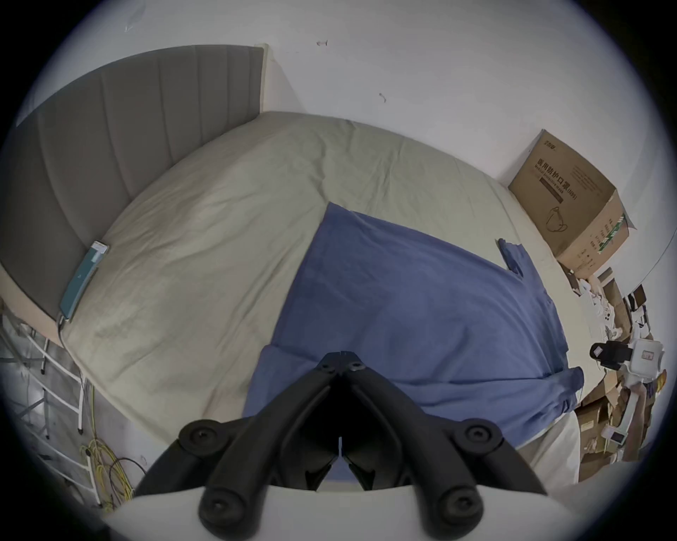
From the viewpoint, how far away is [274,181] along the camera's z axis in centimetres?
37.1

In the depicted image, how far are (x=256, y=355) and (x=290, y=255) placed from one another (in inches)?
5.52

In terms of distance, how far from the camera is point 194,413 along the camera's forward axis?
13.8cm

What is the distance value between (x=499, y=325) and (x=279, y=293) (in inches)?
14.26

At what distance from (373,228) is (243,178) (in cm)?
28.9

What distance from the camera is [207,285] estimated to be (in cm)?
22.4

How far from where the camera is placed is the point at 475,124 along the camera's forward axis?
0.69 meters

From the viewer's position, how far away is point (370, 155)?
54.3 cm

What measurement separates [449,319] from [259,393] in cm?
26.5

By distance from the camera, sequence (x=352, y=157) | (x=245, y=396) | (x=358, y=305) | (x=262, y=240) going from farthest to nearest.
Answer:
(x=352, y=157), (x=262, y=240), (x=358, y=305), (x=245, y=396)

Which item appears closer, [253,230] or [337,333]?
[337,333]

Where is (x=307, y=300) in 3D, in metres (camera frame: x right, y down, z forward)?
(-0.037, 0.035, 0.240)

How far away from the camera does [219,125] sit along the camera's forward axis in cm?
49.9

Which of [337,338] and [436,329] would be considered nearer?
[337,338]

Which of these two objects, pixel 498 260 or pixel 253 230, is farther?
pixel 498 260

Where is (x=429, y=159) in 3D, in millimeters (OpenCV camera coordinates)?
(363, -449, 670)

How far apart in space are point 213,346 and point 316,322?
4.87 inches

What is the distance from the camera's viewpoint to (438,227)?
0.39 meters

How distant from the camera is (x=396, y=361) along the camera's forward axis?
0.704 feet

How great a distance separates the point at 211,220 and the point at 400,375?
1.183ft

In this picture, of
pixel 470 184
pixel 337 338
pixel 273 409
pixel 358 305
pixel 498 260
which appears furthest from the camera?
pixel 470 184

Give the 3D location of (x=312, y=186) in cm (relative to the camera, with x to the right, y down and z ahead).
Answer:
(-5.2, -17.0, 37.8)

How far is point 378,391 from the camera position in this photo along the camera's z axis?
6.6cm
